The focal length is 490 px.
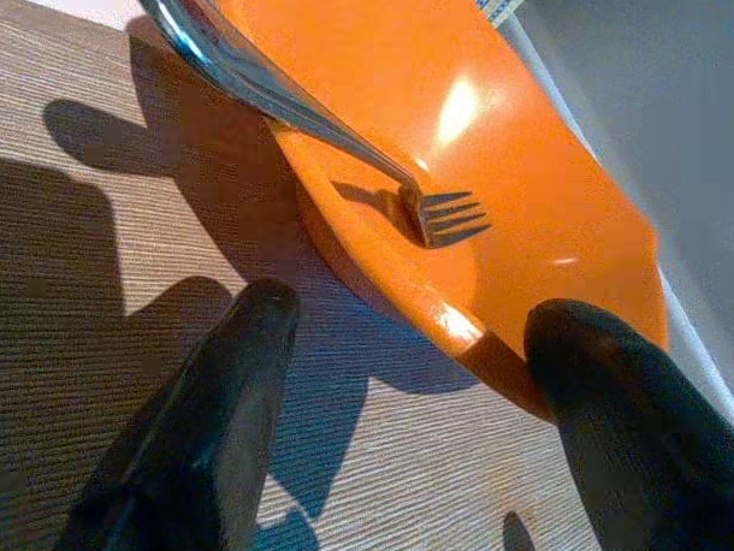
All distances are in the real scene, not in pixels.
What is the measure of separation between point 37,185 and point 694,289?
0.33m

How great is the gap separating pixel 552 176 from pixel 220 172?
148 millimetres

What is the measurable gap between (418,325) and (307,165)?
0.121ft

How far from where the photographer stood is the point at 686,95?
302 mm

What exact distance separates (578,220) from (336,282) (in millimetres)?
122

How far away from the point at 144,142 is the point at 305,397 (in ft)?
0.27

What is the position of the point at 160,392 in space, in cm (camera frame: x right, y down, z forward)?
(-2.8, 1.6, 6.8)

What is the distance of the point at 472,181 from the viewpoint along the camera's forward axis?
0.22 metres

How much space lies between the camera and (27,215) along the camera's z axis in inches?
4.26

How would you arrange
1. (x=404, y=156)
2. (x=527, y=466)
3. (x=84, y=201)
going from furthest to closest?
(x=404, y=156)
(x=527, y=466)
(x=84, y=201)

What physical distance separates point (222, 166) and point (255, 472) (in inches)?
4.03

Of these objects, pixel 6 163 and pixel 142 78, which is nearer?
pixel 6 163

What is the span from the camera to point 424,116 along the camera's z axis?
0.22 meters

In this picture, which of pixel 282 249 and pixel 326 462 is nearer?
pixel 326 462

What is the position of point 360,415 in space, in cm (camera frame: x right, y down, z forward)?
(-0.2, 4.0, 13.9)

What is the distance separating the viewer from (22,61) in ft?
0.41

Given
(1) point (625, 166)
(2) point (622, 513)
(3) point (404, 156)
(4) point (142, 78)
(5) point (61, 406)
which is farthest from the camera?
(1) point (625, 166)

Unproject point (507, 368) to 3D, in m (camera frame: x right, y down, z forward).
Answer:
(0.028, 0.018, 0.096)

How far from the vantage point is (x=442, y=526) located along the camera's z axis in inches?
5.40

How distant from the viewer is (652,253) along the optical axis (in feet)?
0.67

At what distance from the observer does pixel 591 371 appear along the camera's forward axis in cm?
7.8

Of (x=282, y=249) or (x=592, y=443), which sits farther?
(x=282, y=249)

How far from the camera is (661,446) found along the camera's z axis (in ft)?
0.20
